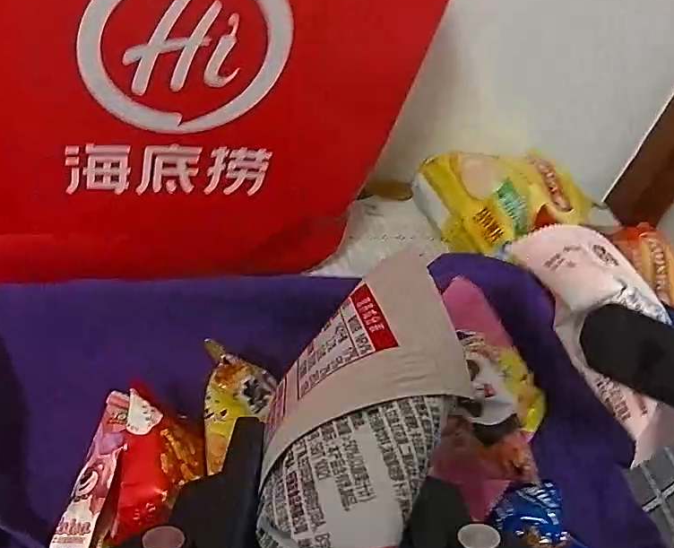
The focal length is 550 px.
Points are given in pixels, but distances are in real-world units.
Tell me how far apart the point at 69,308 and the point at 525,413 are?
9.55 inches

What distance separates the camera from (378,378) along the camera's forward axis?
98mm

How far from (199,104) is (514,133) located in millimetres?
365

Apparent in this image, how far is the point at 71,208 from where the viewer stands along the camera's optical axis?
0.242 metres

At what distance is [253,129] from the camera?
242 millimetres

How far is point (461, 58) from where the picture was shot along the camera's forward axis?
410 mm

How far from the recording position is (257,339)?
29.1cm

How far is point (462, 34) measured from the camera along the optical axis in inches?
15.44

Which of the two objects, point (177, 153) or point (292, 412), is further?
point (177, 153)

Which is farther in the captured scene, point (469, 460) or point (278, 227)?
point (278, 227)

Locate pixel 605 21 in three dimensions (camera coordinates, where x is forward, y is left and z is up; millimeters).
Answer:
(425, -247, 233)

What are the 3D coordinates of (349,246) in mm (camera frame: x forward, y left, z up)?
(392, -9, 20)

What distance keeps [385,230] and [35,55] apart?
0.950 feet

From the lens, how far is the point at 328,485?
8.6 centimetres

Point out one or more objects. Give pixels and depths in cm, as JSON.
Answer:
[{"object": "purple cloth", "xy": [76, 353], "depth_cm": 24.8}, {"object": "red paper bag", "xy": [184, 29], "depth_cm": 19.2}]

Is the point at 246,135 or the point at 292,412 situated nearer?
the point at 292,412

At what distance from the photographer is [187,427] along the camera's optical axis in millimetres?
228

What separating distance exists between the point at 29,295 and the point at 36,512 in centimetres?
10.3
